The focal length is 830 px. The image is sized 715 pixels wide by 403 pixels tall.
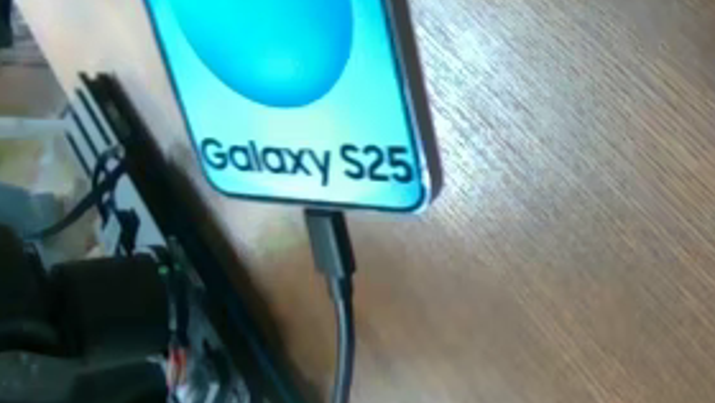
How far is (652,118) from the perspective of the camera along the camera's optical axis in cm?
27.5

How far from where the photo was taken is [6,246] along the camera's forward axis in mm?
450

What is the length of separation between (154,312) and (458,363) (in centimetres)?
20.1

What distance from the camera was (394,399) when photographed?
39.6cm

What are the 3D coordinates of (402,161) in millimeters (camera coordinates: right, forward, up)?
(10, 178, 8)

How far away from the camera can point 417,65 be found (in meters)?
0.170

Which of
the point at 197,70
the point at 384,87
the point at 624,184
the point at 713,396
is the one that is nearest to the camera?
the point at 384,87

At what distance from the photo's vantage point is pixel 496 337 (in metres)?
0.341

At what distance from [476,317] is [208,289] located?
0.664ft

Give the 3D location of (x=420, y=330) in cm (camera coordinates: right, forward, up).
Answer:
(3.0, 37.9, -5.9)

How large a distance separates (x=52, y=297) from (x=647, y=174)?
12.71 inches

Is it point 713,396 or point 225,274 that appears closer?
point 713,396

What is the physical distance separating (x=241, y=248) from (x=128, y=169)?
10.6 cm

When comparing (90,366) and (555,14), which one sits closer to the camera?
(555,14)

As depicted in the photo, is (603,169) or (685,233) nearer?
(685,233)

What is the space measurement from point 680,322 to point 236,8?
7.19 inches

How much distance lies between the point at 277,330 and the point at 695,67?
28.8cm

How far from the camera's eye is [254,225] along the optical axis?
486mm

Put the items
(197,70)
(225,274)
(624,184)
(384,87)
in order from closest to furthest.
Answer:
(384,87) → (197,70) → (624,184) → (225,274)

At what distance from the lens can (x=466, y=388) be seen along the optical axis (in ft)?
1.172

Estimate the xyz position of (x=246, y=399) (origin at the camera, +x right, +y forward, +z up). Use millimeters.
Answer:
(-57, 453, -105)

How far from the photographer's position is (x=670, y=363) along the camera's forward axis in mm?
276

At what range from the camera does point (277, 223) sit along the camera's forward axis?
46.6cm
